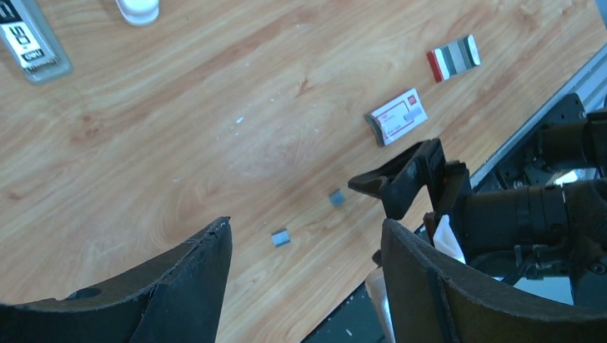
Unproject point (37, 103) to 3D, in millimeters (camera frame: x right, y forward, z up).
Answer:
(-206, 282, 53)

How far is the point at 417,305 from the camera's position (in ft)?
0.322

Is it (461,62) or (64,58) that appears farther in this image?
(461,62)

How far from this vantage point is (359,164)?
38.7 centimetres

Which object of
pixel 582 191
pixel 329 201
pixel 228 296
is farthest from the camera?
pixel 329 201

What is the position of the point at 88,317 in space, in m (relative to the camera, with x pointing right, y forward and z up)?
(-0.030, 0.051, -0.021)

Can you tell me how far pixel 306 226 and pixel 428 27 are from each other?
280mm

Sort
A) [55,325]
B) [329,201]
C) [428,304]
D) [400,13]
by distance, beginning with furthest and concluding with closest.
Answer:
[400,13]
[329,201]
[428,304]
[55,325]

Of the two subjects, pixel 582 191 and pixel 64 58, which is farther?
pixel 64 58

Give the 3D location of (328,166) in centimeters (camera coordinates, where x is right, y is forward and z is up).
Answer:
(2.7, 37.4, 0.4)

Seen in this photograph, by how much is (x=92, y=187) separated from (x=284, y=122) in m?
0.177

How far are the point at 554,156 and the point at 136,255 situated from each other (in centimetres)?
50.1

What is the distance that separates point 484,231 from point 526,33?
0.407 m

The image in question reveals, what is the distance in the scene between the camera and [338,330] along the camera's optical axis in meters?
0.367

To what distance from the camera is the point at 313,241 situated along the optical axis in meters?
0.363

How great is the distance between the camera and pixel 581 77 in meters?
0.536

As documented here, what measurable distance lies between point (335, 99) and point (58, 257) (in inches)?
11.22

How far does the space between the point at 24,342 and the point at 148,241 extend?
284 millimetres

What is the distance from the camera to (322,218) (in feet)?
1.207

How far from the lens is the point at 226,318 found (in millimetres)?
328

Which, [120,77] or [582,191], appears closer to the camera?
[582,191]

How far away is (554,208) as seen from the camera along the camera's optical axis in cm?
20.2

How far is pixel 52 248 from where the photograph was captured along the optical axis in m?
0.281
